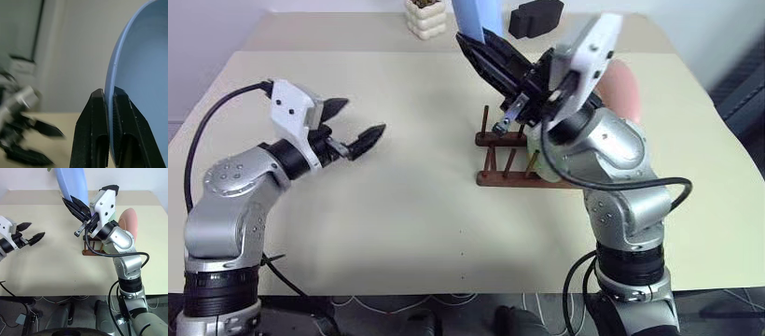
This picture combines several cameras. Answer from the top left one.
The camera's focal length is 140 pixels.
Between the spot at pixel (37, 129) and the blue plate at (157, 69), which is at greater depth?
The spot at pixel (37, 129)
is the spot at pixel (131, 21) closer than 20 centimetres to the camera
Yes
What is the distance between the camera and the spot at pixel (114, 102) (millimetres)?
About 71 millimetres
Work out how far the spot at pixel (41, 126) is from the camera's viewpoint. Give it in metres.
About 0.280 metres
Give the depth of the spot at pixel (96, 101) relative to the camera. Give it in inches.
About 2.8 inches
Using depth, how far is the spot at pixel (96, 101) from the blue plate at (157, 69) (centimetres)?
About 9.7 centimetres
